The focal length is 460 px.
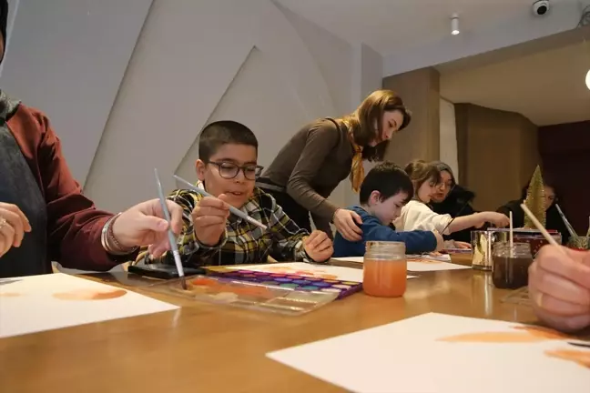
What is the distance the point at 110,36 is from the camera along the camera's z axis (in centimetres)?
193

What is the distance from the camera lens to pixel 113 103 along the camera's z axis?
1.95 meters

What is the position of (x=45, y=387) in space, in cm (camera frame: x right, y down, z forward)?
(-17, 13, 31)

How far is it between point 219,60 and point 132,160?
747 mm

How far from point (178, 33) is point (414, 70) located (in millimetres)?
1964

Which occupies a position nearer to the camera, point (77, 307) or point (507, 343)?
point (507, 343)

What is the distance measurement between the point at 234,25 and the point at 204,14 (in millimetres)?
202

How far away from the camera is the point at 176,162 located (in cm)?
218

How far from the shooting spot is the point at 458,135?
4918mm

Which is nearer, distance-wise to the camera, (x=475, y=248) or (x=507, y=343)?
(x=507, y=343)

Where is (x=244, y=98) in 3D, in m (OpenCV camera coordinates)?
(-0.28, -0.55, 2.57)

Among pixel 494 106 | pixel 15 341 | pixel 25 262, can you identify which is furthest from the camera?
pixel 494 106

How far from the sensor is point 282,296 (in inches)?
24.7

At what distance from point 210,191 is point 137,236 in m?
0.53

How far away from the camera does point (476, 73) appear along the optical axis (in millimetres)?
3818

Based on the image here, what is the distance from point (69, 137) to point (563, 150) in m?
5.93

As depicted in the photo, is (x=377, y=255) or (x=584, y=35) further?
(x=584, y=35)

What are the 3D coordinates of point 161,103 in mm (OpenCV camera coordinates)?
(-619, -433, 2137)

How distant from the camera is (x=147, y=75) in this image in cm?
208

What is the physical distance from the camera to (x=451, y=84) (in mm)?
4062

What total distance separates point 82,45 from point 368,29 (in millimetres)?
2012

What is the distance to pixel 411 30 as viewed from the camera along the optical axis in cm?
321

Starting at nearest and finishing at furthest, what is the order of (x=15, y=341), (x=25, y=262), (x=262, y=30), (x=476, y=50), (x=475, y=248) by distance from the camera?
(x=15, y=341) < (x=25, y=262) < (x=475, y=248) < (x=262, y=30) < (x=476, y=50)
